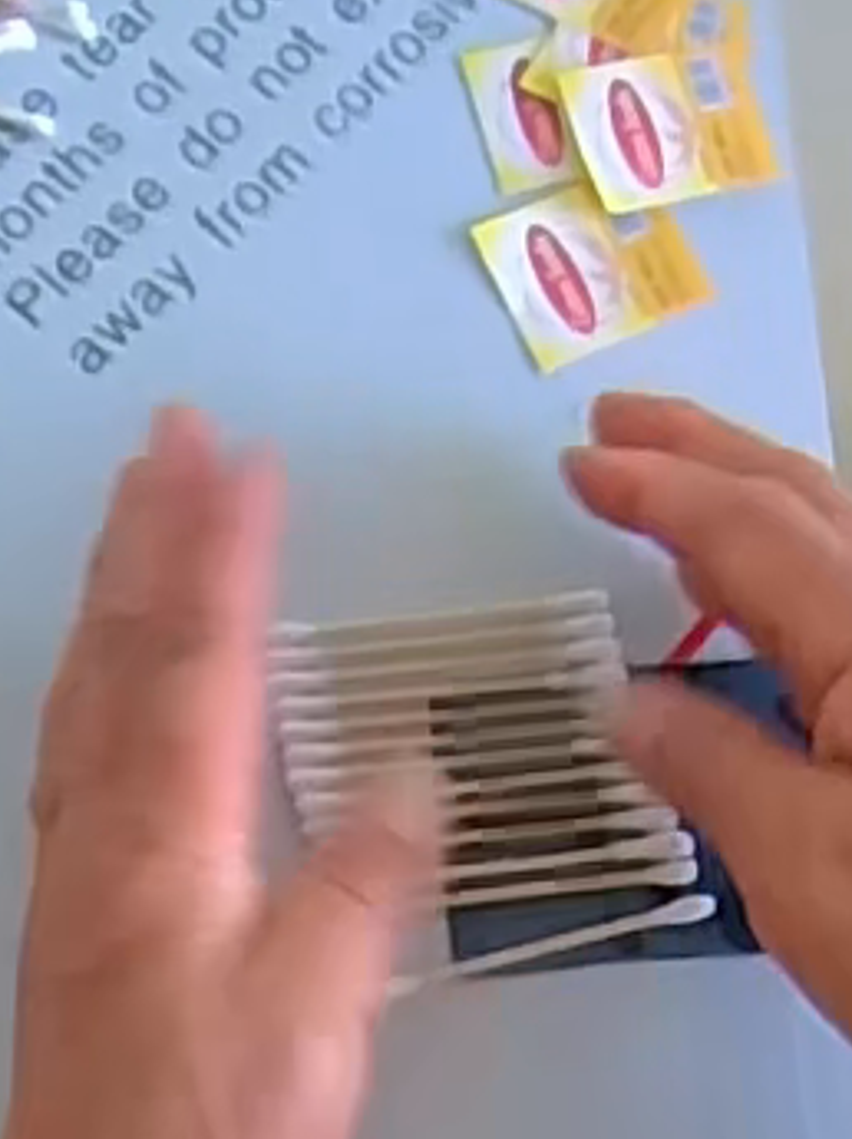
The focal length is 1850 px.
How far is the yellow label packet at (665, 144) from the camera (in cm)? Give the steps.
Endpoints: (574, 148), (759, 103)
Real size ≈ 4.5 cm
Apparent size = √((759 - 574)² + (148 - 103)²) = 190 px
Depth = focal length · real size / apparent size = 1850 · 4.5 / 190 = 43.8 cm
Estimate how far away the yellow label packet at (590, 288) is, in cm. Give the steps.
Endpoints: (500, 303), (677, 224)
Real size ≈ 4.4 cm
Apparent size = √((677 - 500)² + (303 - 224)²) = 194 px
Depth = focal length · real size / apparent size = 1850 · 4.4 / 194 = 42.0 cm
